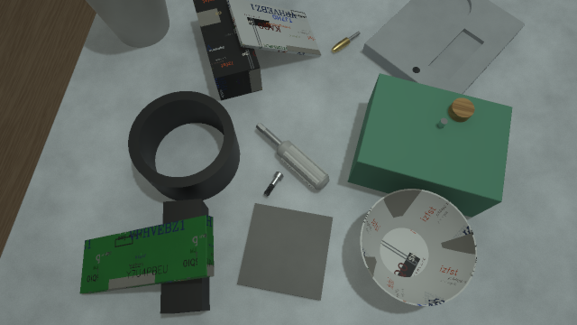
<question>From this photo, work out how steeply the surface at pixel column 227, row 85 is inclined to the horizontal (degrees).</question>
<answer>90</answer>
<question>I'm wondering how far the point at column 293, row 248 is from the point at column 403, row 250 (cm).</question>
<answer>10.0</answer>
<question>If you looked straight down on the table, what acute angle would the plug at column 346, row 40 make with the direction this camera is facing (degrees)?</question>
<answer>51</answer>
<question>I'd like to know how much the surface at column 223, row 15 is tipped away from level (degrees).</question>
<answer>0</answer>
